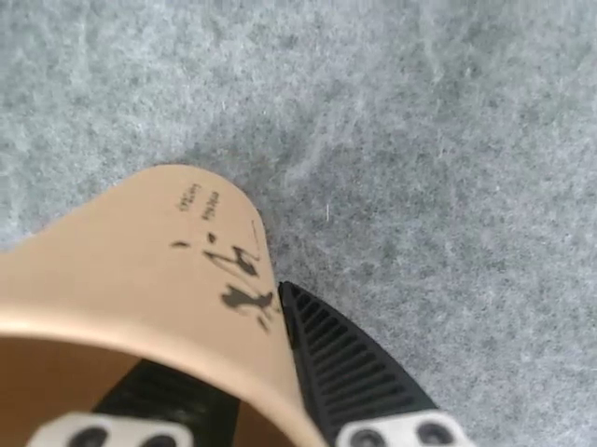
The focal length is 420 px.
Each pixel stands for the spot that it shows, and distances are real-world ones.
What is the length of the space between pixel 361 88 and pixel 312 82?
0.016 meters

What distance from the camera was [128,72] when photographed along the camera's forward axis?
0.430 feet

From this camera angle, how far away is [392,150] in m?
0.141

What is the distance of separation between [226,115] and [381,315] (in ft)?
0.280

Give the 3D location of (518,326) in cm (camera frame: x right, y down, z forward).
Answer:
(7.6, 3.7, 15.3)

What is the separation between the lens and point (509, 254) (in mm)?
149

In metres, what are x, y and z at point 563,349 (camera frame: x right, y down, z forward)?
(0.095, 0.047, 0.156)

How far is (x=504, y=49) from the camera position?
0.141m

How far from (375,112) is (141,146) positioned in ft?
0.250

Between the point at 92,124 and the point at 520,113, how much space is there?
0.140 metres

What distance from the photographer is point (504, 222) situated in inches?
5.81

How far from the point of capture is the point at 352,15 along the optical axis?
136 mm

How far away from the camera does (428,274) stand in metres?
0.147

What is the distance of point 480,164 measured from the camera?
0.144 metres

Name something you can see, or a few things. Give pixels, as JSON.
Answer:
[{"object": "paper cup", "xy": [141, 262]}]
